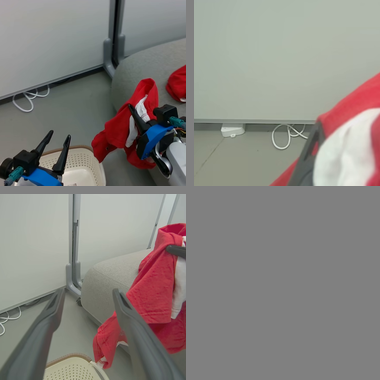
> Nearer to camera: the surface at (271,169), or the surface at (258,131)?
The surface at (271,169).
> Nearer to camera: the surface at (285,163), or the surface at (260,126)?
The surface at (285,163).
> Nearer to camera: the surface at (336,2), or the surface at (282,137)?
The surface at (336,2).
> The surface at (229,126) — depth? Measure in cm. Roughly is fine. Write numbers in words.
Ninety-six centimetres.
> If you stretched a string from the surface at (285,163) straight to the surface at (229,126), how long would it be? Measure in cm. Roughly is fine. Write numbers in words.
Thirty-three centimetres.
